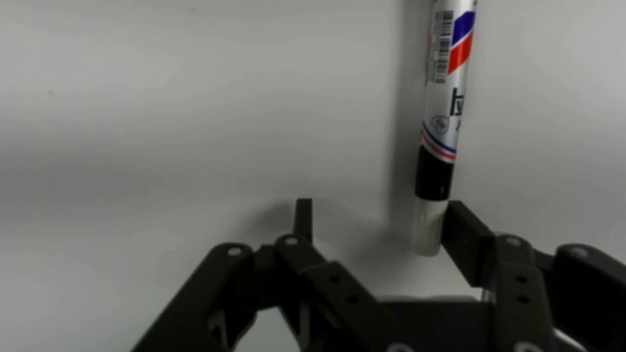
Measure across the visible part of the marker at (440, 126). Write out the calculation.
Real size ≈ 1.4 cm
Endpoints: (421, 124), (459, 129)
Apparent size = √((459 - 421)² + (129 - 124)²) = 38 px
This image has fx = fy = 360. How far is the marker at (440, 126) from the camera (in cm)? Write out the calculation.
Depth = focal length · real size / apparent size = 360 · 1.4 / 38 = 13.3 cm
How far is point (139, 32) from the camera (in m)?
0.154
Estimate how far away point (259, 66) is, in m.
0.154
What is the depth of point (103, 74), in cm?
16.2
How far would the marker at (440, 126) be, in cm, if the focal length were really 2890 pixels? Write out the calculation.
Depth = focal length · real size / apparent size = 2890 · 1.4 / 38 = 106.5 cm
